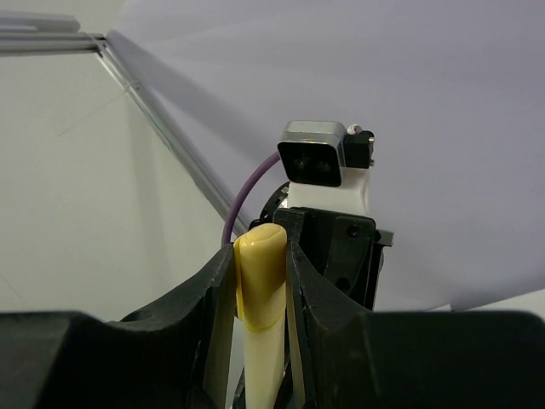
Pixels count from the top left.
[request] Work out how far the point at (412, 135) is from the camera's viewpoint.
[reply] roughly 22.8 in
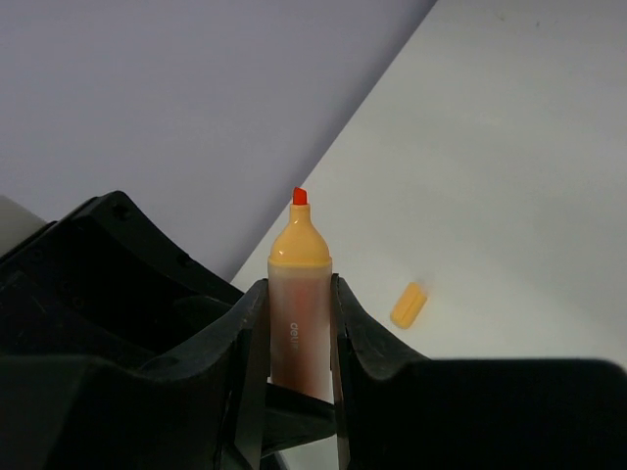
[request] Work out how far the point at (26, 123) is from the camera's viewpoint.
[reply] roughly 16.6 in
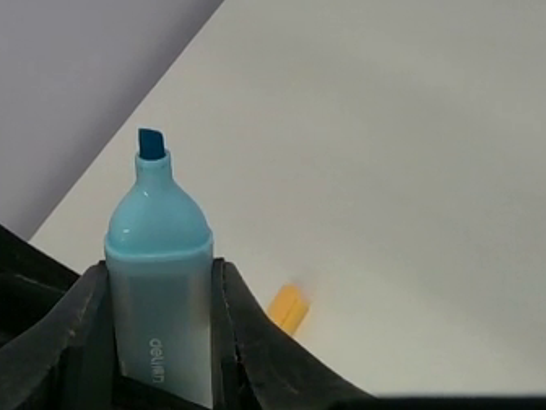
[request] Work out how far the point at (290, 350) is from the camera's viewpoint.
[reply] roughly 3.8 in
